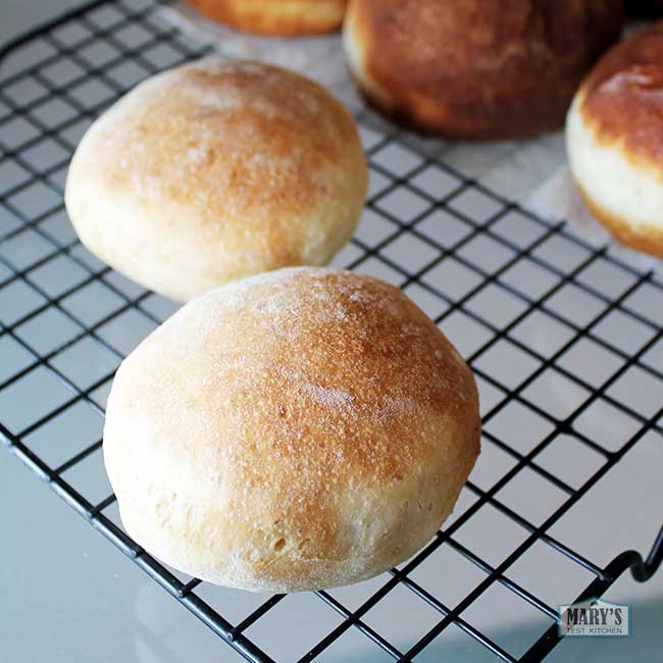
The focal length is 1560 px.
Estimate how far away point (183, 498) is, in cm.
36.8
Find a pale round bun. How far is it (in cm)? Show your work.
Pixel: (291, 432)
Endpoints: (107, 469), (474, 393)
Size in pixels = sqrt((474 - 107)**2 + (469 - 393)**2) = 375 px
Actual size ~ 9.0 cm
Depth = focal length * actual size / size in pixels = 1560 * 9.0 / 375 = 37.4 cm
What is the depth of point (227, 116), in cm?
44.6
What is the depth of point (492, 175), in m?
0.546
